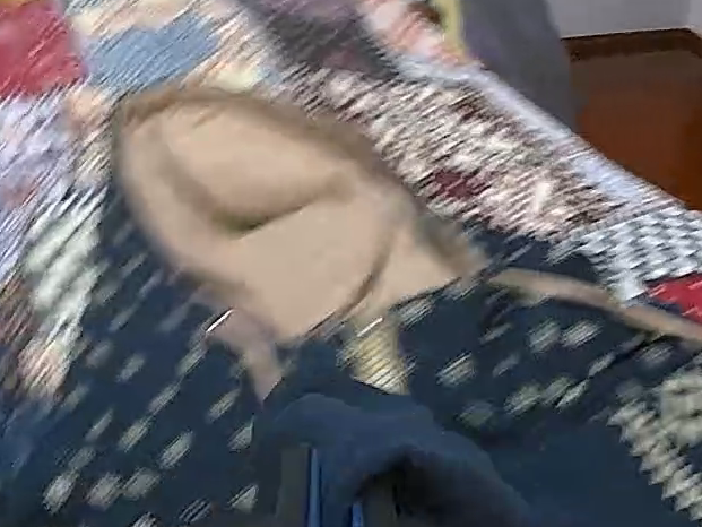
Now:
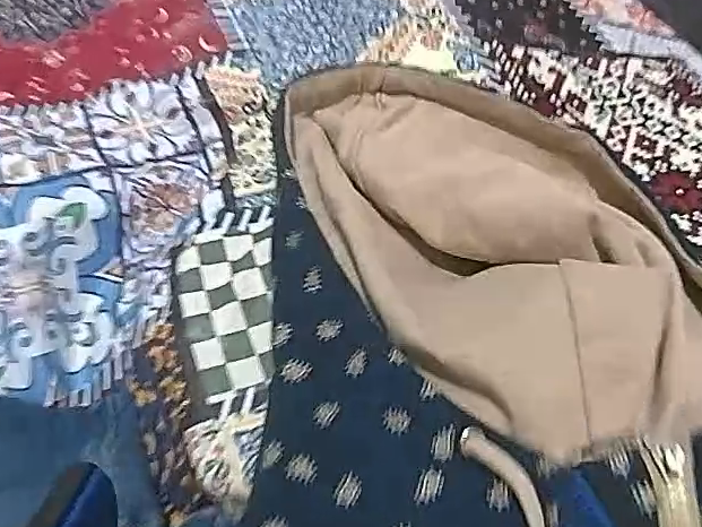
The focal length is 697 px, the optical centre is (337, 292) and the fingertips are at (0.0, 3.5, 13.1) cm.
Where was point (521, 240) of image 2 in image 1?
[289, 195]
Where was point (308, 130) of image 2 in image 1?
[136, 131]
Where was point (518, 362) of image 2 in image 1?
[268, 274]
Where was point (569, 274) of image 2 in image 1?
[314, 211]
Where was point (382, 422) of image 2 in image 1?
[164, 319]
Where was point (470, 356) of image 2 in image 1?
[234, 272]
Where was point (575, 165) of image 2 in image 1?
[343, 148]
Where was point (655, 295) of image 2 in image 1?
[378, 222]
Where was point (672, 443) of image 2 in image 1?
[377, 316]
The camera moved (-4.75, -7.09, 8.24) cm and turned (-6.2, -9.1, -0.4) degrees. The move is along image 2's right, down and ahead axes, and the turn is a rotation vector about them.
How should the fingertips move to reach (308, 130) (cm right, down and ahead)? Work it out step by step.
Match in image 1: (136, 131)
Lens distortion: too large to triangulate
Depth by eye ~ 35.5 cm
Right of the camera ~ -1.5 cm
Down from the camera ~ -8.4 cm
Offset = (right, down, depth) - fingertips = (-1.5, -8.4, 35.5) - (0.0, 3.5, 13.1) = (-1.5, -11.9, 22.4) cm
Is that point where the fingertips would close? no
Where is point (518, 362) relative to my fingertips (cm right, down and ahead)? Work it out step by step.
Match in image 1: (268, 274)
Lens distortion: small
Without the rotation = (268, 274) rotated by (6.2, 9.1, 0.4) degrees = (379, 198)
Shift in y = 198 - 362 = -164 px
Pixels from centre = 198 - 292 = -94 px
Depth = (focal length * move down - pixels from centre * move ahead) / shift = (697 * (-7.09) - (-94) * 8.24) / (-164) = (-4941.73 - (-774.56)) / (-164) = -4167.17 / (-164) = 25.4 cm
Right of the camera ~ 6.8 cm
Down from the camera ~ 2.6 cm
Offset = (right, down, depth) - fingertips = (6.8, 2.6, 25.4) - (0.0, 3.5, 13.1) = (6.8, -0.9, 12.3) cm
Is that point where the fingertips would close? no
